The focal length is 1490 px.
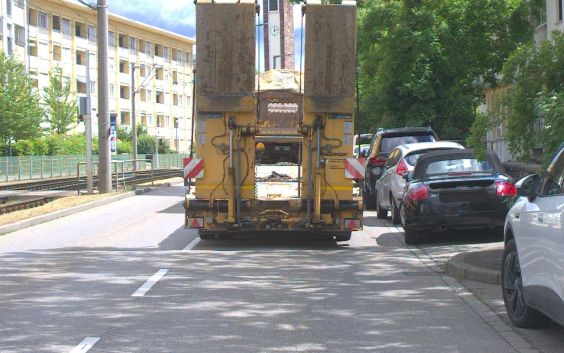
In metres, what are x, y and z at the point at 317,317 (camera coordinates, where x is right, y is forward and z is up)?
(0.31, 13.01, -1.22)

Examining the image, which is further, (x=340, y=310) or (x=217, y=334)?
(x=340, y=310)

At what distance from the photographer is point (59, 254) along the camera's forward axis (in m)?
19.7

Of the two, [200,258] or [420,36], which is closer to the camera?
[200,258]

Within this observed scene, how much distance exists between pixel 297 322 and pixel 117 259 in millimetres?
6952

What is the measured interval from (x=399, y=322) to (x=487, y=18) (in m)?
34.9

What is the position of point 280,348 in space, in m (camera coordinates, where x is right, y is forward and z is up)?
(-0.02, 11.06, -1.26)

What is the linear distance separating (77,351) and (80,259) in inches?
319

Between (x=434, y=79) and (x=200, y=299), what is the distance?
3237cm

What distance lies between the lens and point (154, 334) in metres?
11.8

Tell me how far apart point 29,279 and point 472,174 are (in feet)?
26.4

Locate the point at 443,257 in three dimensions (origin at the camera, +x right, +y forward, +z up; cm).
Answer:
(212, 1949, -105)

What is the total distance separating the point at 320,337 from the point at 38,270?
6678 millimetres

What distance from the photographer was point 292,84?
104ft

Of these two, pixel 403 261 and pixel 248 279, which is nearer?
pixel 248 279

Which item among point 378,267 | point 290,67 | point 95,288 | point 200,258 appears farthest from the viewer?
point 290,67

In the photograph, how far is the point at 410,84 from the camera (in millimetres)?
47466

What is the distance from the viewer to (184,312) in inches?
523

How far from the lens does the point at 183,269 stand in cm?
1771

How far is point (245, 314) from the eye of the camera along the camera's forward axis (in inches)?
518

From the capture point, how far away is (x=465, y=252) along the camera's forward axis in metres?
20.0

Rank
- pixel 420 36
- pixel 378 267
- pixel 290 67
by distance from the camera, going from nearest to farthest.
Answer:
pixel 378 267 → pixel 290 67 → pixel 420 36

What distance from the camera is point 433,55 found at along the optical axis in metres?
46.0
